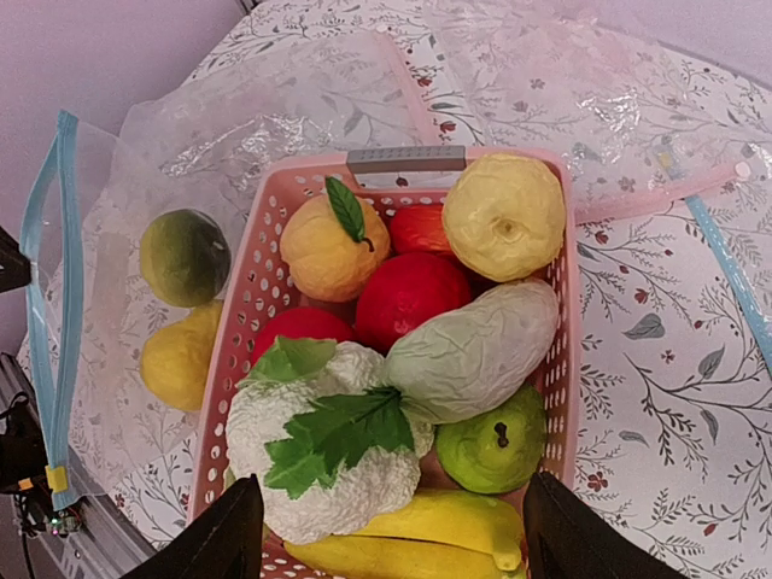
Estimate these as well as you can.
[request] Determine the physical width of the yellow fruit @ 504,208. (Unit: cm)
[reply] 6.3 centimeters, roughly.
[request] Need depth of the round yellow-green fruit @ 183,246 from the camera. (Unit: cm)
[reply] The depth is 26.9 centimeters.
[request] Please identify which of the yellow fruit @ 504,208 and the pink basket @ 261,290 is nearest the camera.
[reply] That's the yellow fruit.
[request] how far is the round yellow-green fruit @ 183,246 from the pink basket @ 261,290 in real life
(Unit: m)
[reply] Roughly 0.066 meters in a straight line.
